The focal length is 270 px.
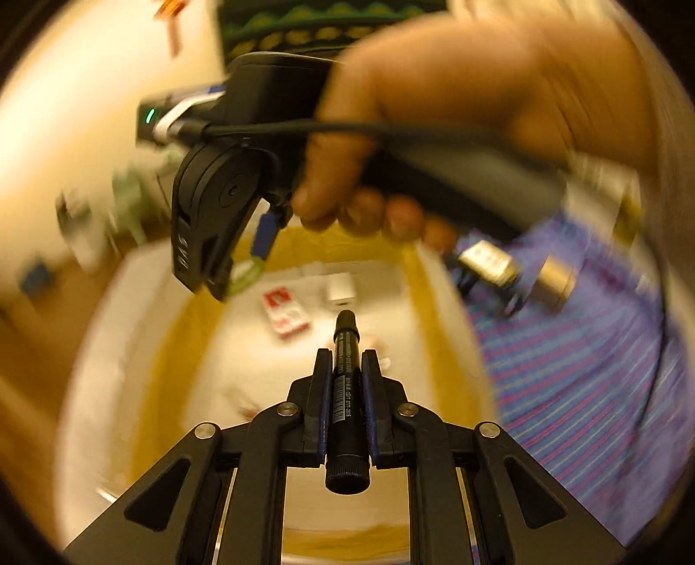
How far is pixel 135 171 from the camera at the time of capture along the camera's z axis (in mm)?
1258

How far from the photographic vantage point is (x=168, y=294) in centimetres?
36.3

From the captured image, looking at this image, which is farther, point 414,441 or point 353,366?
point 353,366

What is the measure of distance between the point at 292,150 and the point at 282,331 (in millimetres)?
211

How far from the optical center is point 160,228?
152.8 centimetres

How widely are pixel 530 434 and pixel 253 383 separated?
0.273 meters

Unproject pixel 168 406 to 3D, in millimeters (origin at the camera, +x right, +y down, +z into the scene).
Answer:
(-145, 98, 172)

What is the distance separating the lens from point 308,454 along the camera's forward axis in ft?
0.219

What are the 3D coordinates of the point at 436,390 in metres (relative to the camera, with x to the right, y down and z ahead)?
(0.082, 0.090, 0.214)

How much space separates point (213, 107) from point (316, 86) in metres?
0.037

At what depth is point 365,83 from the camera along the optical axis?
6.1 cm

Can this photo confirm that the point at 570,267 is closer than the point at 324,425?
No

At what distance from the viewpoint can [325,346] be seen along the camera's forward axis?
0.271 metres

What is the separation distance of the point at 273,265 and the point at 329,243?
0.078 m

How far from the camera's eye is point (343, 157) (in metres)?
0.081

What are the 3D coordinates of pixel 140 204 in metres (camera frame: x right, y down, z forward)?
(-1.344, -0.557, 1.342)

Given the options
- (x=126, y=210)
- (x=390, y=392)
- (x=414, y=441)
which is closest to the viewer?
(x=414, y=441)

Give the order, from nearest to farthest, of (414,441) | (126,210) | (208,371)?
(414,441), (208,371), (126,210)

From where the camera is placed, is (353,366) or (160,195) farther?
(160,195)

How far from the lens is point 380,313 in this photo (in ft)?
0.964

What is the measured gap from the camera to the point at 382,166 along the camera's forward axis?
0.278 feet

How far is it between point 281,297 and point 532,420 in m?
0.302

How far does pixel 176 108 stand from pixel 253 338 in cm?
25.0
